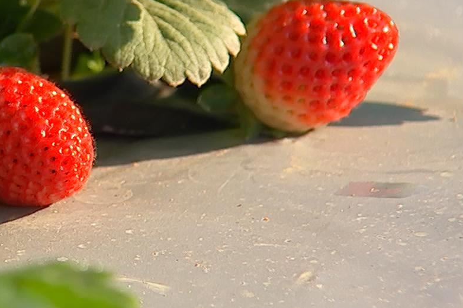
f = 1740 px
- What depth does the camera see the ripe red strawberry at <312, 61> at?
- About 41.0 cm
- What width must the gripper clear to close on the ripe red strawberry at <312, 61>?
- About 3.1 cm
